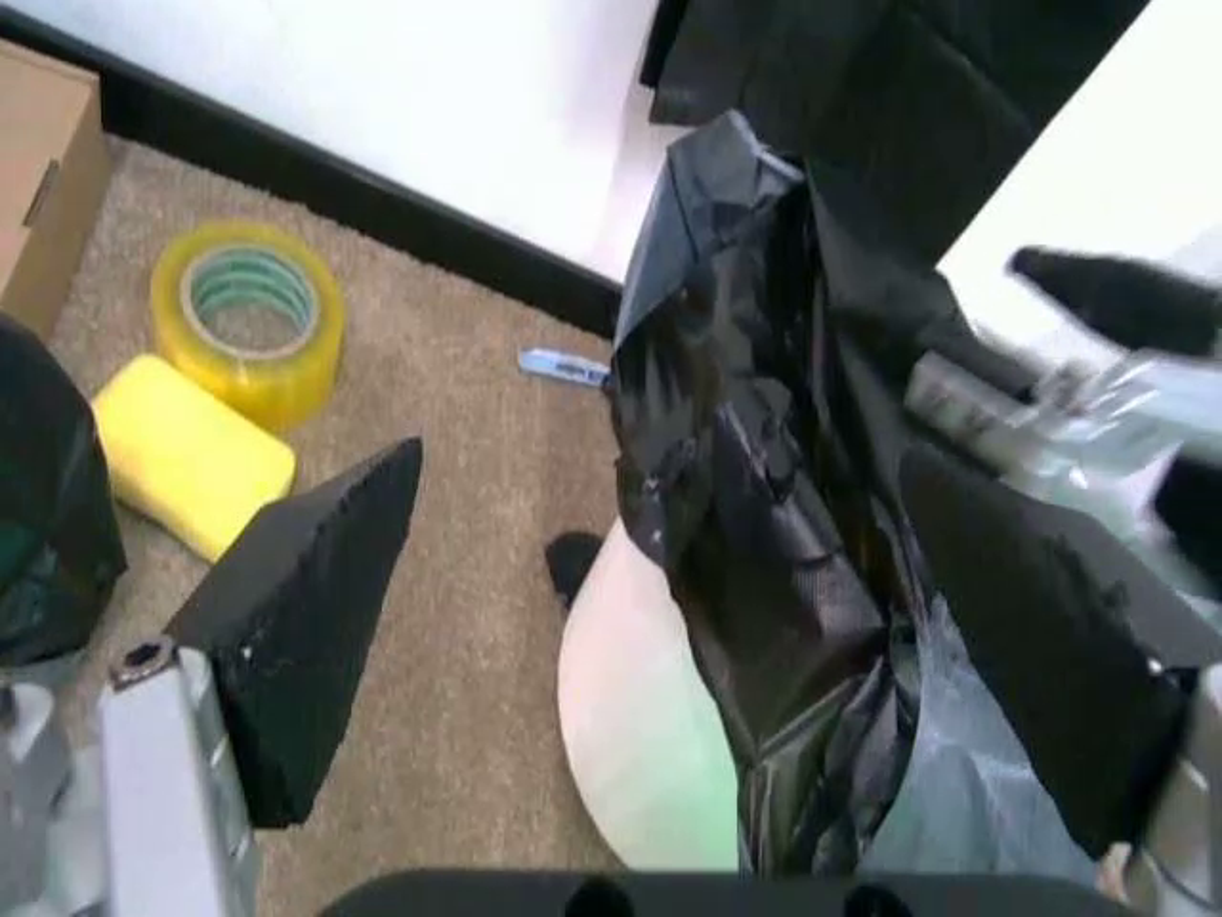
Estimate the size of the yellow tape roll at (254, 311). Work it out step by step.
Physical size ≈ 11.9 cm
Edge pixels: (204, 389), (299, 241)
Apparent size = √((299 − 204)² + (389 − 241)²) = 176 px
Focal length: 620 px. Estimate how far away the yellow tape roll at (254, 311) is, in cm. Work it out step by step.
Distance = focal length × physical size ÷ apparent size = 620 × 11.9 ÷ 176 = 41.9 cm
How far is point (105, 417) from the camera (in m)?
0.374
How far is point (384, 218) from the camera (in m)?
0.558
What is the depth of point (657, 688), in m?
0.335
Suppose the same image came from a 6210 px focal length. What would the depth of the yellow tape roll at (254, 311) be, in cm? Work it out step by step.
Distance = focal length × physical size ÷ apparent size = 6210 × 11.9 ÷ 176 = 419.9 cm
